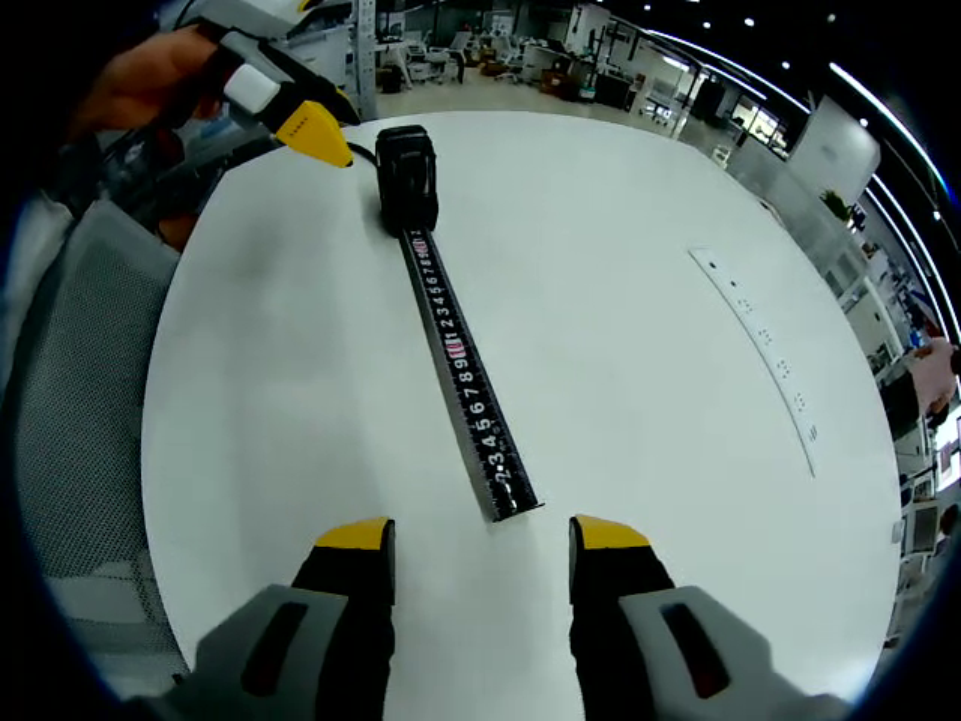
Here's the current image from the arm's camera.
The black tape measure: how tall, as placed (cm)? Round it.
Approx. 8 cm.

